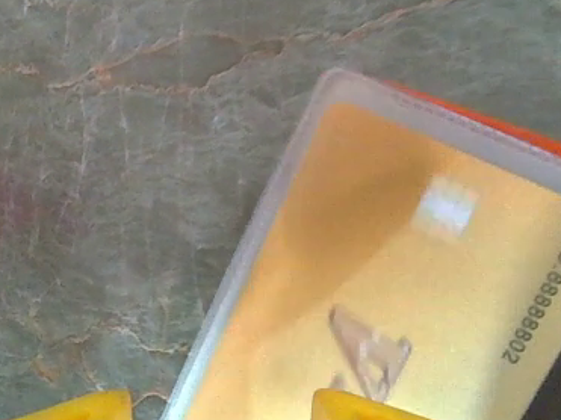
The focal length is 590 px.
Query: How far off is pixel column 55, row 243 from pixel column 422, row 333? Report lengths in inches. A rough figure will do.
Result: 5 in
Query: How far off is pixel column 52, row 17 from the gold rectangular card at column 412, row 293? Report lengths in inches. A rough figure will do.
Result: 7 in
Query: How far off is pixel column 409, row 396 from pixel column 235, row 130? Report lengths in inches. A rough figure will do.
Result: 3 in
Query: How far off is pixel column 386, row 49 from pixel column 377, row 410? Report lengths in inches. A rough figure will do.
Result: 4 in
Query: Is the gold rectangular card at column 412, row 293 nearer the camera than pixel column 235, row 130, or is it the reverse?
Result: the gold rectangular card at column 412, row 293
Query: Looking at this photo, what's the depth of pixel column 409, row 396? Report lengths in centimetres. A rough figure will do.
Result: 11 cm
